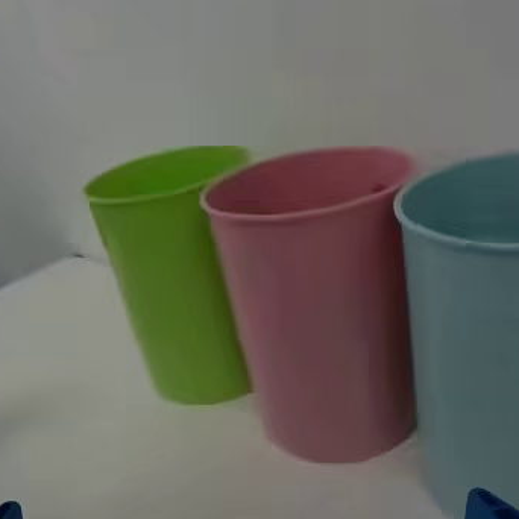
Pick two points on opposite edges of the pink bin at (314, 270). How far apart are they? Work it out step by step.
Real size ≈ 26.4 cm
Opposite edges: (307, 152), (309, 459)
Apparent size = √((309 − 307)² + (459 − 152)²) = 307 px
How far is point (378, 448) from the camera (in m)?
0.497
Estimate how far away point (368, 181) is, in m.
0.495
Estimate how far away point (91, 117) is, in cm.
84.5
